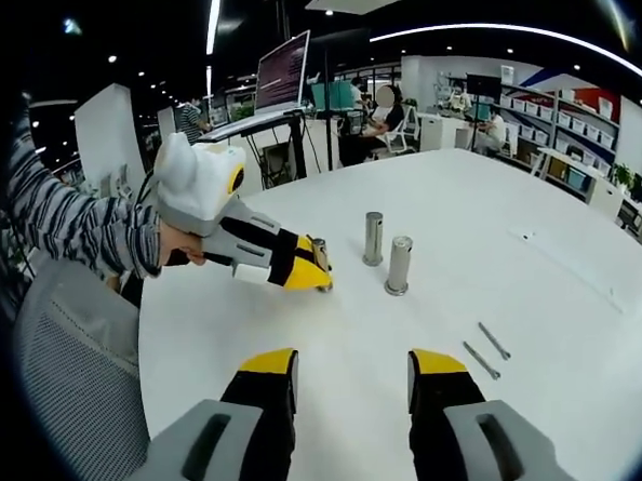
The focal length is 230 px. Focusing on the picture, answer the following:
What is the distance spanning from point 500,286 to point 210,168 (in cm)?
32.4

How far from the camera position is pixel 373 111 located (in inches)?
85.66

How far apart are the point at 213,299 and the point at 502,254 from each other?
398 millimetres

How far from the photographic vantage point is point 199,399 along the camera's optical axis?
147 millimetres

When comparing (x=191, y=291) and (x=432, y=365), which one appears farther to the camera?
(x=191, y=291)

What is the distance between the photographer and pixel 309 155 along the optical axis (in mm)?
2010

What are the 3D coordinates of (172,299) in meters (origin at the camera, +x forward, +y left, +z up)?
(0.255, 0.203, -0.076)

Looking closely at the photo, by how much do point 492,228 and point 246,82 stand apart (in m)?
5.51

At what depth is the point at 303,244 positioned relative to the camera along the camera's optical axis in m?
0.23

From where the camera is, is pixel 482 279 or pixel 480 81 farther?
pixel 480 81

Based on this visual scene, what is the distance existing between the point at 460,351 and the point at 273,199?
431 mm

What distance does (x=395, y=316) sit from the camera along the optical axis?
0.681ft

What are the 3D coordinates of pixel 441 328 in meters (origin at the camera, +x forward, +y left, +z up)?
(0.186, -0.115, -0.084)

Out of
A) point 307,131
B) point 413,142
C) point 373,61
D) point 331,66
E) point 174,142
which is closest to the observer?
point 174,142

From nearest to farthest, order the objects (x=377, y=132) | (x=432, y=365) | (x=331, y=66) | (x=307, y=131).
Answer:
(x=432, y=365), (x=331, y=66), (x=307, y=131), (x=377, y=132)

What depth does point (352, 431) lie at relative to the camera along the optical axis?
0.401 ft

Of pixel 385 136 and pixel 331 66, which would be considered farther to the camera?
pixel 385 136

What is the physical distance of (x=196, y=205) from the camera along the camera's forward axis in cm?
15.4

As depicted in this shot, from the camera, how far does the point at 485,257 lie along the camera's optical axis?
256 millimetres

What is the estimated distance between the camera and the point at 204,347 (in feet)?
0.64

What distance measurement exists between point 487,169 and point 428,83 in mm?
5375

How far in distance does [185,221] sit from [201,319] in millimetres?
128

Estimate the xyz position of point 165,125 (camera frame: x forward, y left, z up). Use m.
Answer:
(3.623, 3.385, 2.483)
